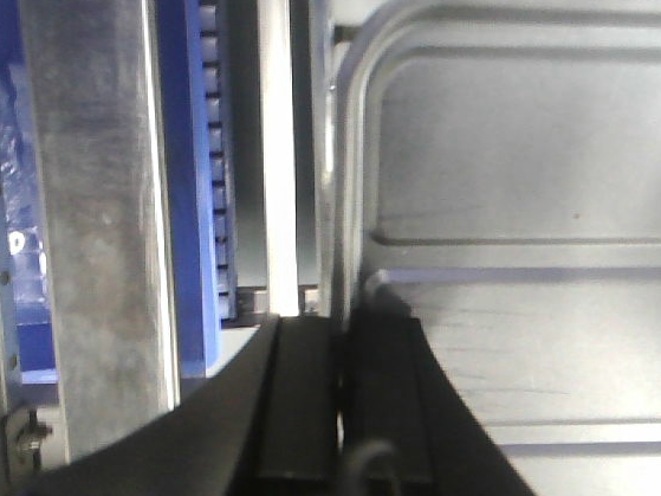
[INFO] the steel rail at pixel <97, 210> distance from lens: 19.5 centimeters
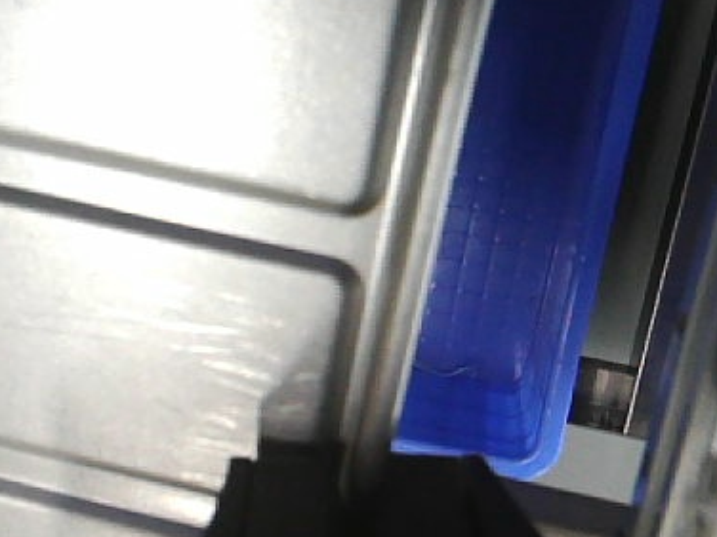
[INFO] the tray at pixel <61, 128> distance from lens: 11.8 centimeters
